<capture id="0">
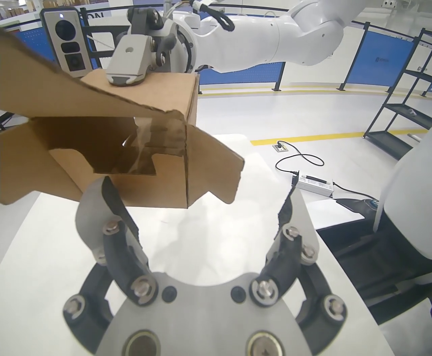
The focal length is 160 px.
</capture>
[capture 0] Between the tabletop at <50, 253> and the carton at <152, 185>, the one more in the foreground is the carton.
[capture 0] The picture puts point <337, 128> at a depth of 195.1cm.
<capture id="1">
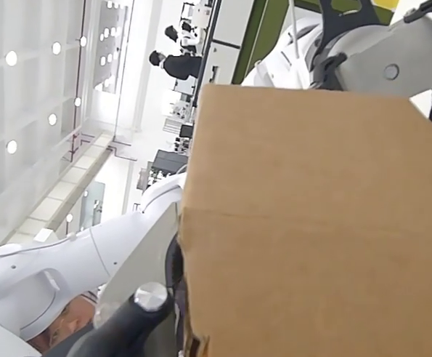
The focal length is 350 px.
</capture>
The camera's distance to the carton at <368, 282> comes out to 6.5cm.
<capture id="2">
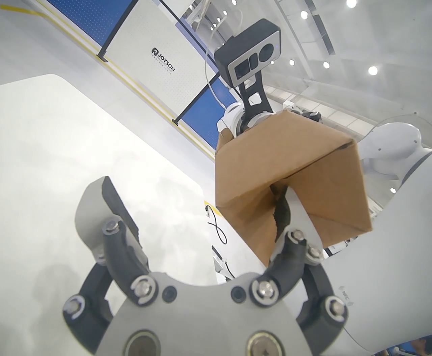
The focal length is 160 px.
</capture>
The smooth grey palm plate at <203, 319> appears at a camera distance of 4.9cm.
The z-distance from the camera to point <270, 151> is 10.8cm.
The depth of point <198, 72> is 254.3cm.
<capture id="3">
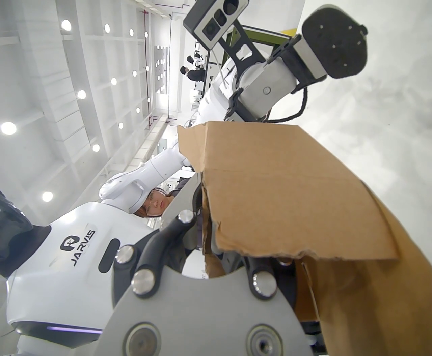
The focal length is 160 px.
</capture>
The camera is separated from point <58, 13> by 303.3cm.
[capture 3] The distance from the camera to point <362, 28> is 9.2cm.
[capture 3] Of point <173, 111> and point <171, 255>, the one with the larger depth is point <173, 111>.
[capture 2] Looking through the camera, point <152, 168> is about 49.8cm away.
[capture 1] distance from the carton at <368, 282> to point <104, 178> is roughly 710.5cm
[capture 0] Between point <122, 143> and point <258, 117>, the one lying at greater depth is point <258, 117>.
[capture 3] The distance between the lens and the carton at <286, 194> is 6.9cm.
